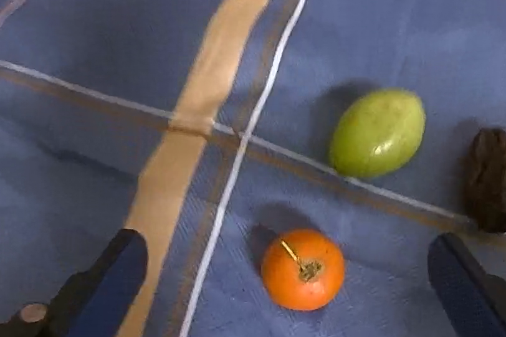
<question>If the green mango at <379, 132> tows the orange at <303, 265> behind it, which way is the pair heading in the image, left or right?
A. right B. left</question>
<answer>A</answer>
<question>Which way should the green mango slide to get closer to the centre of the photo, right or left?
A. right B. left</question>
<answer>B</answer>
